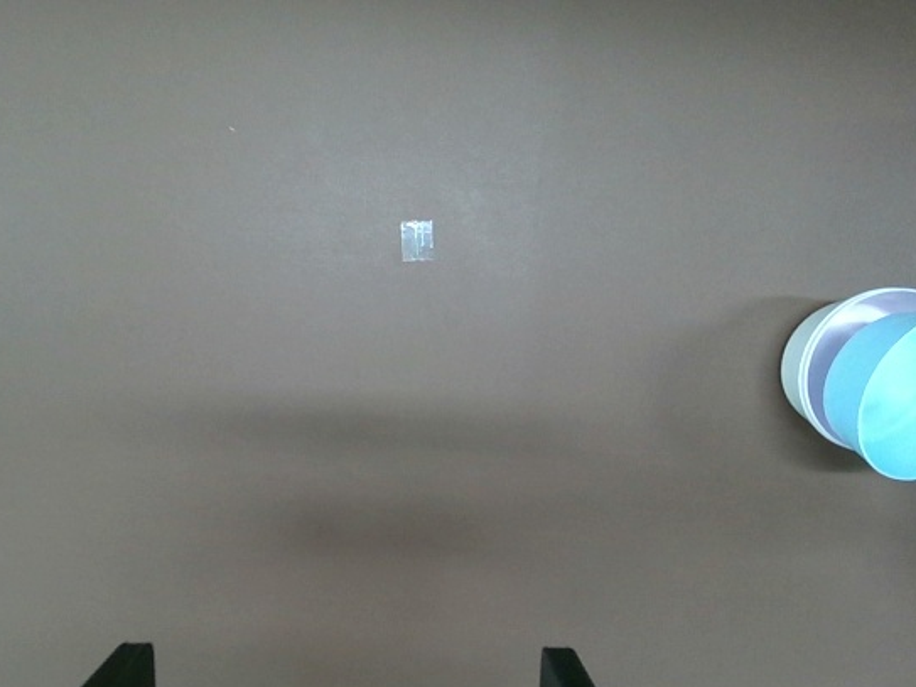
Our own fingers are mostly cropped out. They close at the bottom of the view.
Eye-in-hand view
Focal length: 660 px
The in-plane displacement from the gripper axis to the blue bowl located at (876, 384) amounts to 31.7 centimeters to the right and 5.8 centimeters up.
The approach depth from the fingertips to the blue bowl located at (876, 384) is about 25.2 centimeters.
